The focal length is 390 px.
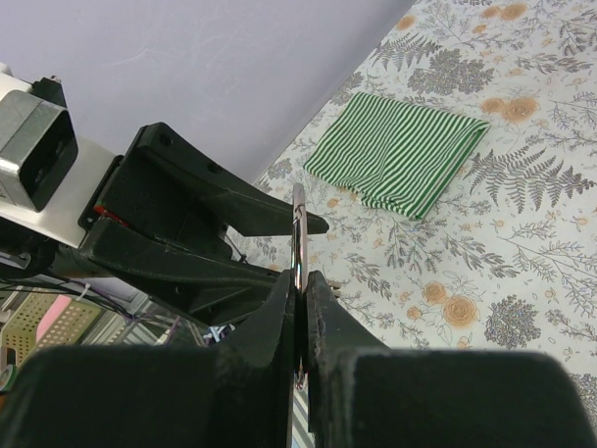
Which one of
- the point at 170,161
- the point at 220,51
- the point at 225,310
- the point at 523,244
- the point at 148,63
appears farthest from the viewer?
the point at 220,51

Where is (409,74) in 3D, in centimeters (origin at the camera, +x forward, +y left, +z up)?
(71.6, -20.8, 28.1)

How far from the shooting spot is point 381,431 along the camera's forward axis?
30mm

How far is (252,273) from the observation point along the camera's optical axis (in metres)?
0.210

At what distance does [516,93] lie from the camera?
568 millimetres

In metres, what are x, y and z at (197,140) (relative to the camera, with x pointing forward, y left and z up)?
(0.791, 0.207, 0.171)

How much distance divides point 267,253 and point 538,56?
0.542 m

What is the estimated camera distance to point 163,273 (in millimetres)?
198

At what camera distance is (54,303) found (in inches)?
37.34

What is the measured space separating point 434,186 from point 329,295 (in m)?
0.488

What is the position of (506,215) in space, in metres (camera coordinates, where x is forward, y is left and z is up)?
(0.493, -0.271, 0.011)

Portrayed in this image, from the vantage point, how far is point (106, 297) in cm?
83.7

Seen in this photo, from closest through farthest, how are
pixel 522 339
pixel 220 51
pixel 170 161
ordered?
pixel 170 161, pixel 522 339, pixel 220 51

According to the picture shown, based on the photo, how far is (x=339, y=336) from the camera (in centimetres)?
8.1

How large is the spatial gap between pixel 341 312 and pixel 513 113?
57.8 cm

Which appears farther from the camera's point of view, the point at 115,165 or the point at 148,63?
the point at 148,63

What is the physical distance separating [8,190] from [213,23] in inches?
24.68

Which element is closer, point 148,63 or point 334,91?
point 148,63

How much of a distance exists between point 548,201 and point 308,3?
58.6cm

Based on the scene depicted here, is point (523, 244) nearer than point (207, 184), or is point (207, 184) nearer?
point (207, 184)

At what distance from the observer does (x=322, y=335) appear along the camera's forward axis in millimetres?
82

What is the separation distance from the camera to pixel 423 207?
1.808 ft

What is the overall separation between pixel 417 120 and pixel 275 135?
34.6 cm
